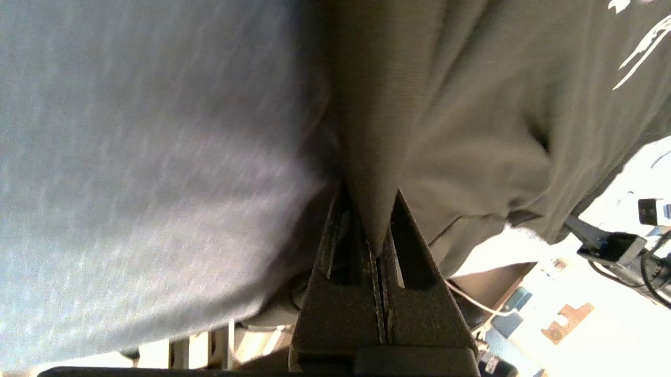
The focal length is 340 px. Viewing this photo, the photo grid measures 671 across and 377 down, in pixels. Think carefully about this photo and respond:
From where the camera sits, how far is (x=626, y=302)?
1.24 metres

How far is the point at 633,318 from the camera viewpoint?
4.019ft

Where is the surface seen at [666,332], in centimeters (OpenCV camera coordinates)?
(116.7, 48.5, 118.0)

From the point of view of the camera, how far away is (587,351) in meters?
1.29

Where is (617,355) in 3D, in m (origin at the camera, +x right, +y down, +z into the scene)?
(1.052, 0.597, 1.242)

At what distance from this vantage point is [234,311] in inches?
6.10

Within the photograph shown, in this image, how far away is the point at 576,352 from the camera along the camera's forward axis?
1.30 metres

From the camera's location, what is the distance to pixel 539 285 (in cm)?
118.7

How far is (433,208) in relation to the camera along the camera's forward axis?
190mm

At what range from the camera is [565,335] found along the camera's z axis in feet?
4.33

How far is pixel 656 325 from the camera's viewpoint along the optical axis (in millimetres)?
1194

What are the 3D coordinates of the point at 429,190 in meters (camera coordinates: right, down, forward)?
(0.050, -0.002, 0.177)
